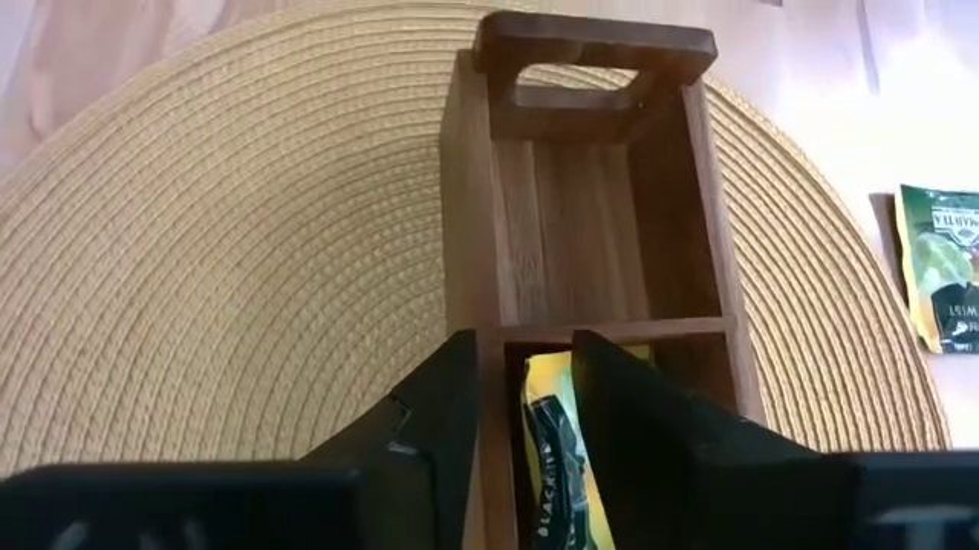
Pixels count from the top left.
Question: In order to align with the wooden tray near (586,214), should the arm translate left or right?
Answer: right

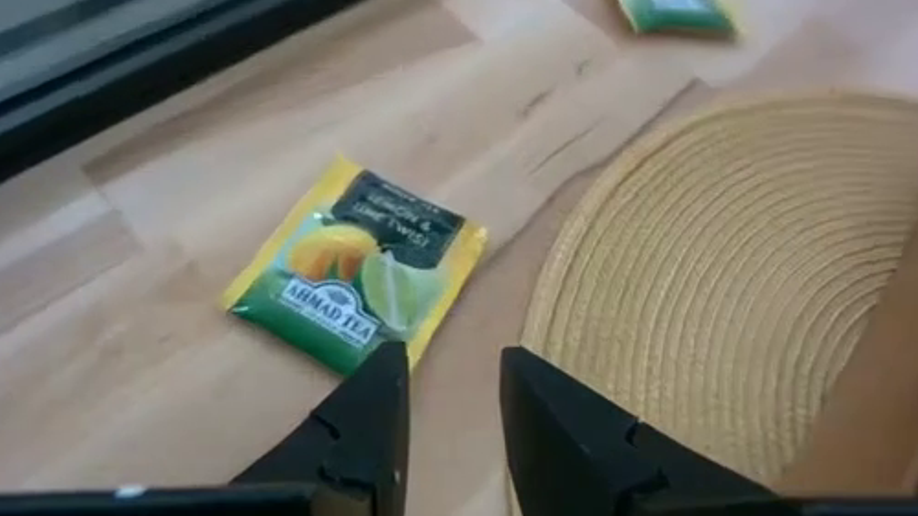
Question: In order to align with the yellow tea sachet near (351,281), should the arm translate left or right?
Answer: left

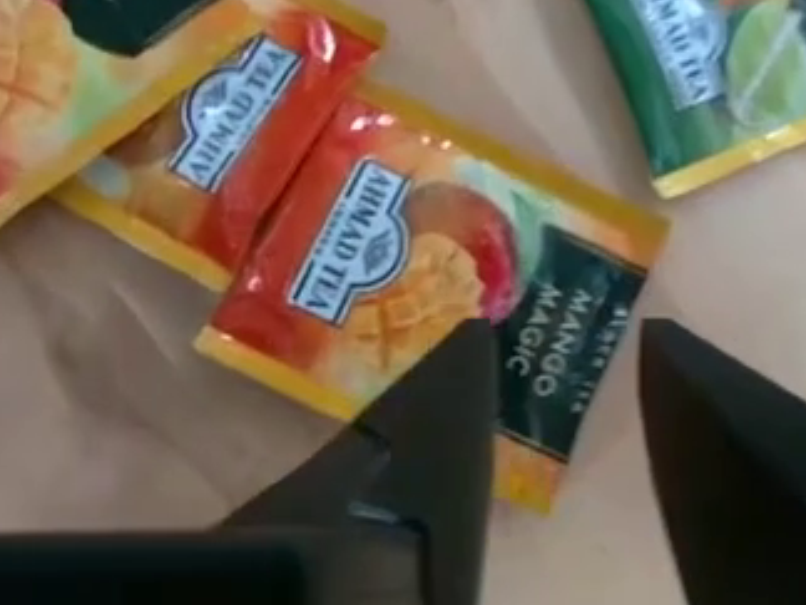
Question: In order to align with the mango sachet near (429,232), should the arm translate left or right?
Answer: left

